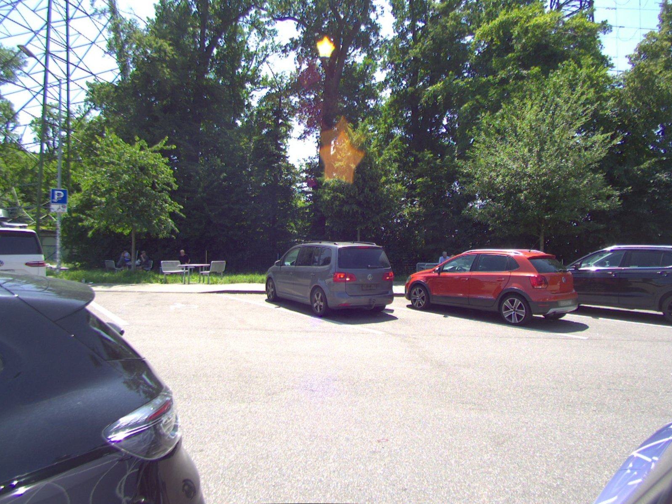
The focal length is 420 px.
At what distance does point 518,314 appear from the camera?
8.46 m

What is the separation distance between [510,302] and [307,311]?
427cm

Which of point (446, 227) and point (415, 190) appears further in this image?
point (415, 190)

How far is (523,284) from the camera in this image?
8.43 m

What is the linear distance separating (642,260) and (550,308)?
2992 millimetres

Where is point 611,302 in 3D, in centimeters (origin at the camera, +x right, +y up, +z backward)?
(619, -109, -982)

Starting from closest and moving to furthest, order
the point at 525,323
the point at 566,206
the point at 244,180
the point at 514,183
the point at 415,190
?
1. the point at 525,323
2. the point at 566,206
3. the point at 514,183
4. the point at 244,180
5. the point at 415,190

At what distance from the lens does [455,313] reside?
9648mm

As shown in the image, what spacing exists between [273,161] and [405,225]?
9.41 m

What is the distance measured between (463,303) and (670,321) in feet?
13.6

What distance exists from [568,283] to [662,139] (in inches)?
730

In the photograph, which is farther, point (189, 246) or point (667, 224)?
point (189, 246)

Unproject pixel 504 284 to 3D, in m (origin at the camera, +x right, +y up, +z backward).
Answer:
(3.42, -0.64, -8.73)

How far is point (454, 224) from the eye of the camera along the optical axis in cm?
2479

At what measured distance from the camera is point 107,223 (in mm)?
18112

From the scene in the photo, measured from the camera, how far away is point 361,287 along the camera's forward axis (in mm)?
8935

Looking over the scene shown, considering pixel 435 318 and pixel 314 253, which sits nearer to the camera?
pixel 435 318

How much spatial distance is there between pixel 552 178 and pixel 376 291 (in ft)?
38.6

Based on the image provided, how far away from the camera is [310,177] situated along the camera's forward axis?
29480 millimetres

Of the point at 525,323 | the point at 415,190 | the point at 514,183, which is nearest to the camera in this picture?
the point at 525,323

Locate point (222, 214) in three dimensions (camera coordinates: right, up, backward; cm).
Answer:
(-768, 242, -2778)

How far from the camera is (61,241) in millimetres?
29993

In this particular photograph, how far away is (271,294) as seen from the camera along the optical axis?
11.5m
